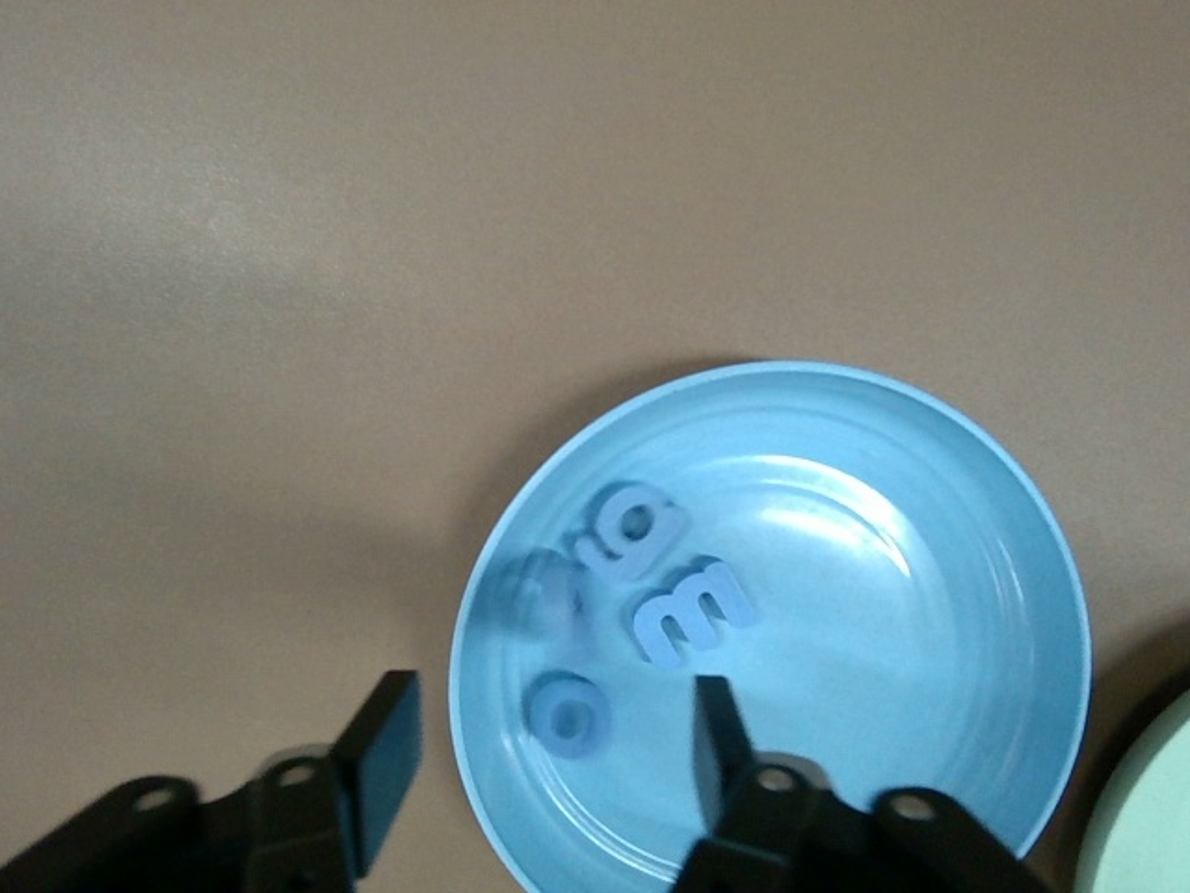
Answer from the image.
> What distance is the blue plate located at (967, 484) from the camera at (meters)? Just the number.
0.222
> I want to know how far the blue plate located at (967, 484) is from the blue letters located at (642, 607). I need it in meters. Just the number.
0.108
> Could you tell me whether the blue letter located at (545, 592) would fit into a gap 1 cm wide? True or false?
false
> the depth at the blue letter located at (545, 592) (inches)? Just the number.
8.8
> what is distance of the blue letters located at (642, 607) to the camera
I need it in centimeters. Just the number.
22.3
